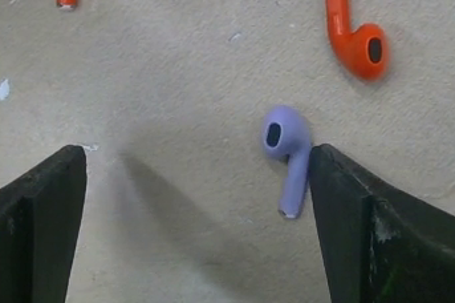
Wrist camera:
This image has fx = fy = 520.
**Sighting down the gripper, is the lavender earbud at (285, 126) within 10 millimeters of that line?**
No.

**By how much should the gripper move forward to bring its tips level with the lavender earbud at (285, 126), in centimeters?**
0.8 centimeters.

